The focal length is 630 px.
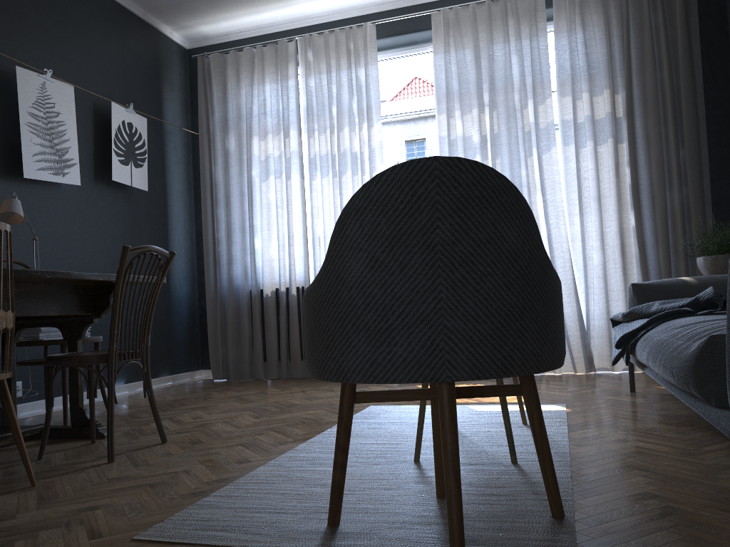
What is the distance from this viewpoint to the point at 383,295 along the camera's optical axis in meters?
1.32

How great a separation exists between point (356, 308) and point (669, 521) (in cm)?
85

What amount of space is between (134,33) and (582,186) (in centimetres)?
361

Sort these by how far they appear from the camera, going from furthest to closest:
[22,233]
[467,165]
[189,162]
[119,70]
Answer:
[189,162], [119,70], [22,233], [467,165]

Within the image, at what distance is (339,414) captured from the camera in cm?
151

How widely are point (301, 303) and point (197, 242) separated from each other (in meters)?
1.19

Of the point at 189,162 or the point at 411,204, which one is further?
the point at 189,162

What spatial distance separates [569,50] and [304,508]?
3974mm

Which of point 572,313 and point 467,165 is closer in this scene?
point 467,165

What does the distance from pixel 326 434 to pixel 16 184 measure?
253cm

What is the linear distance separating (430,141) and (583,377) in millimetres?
2265

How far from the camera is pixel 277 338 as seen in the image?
5169 mm

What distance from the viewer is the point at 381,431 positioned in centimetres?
266

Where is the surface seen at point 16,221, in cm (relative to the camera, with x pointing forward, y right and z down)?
(311, -172, -30)

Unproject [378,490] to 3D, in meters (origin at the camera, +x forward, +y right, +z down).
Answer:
(1.78, 0.04, 0.58)

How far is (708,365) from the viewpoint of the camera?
5.20 ft

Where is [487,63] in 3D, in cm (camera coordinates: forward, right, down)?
(471, 92, -164)

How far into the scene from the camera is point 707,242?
11.5 ft

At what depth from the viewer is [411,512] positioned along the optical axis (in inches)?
61.8

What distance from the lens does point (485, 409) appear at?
3.06 m

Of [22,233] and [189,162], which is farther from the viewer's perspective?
[189,162]

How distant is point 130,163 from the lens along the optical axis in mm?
4625

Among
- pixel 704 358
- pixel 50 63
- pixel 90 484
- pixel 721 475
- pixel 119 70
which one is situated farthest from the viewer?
pixel 119 70
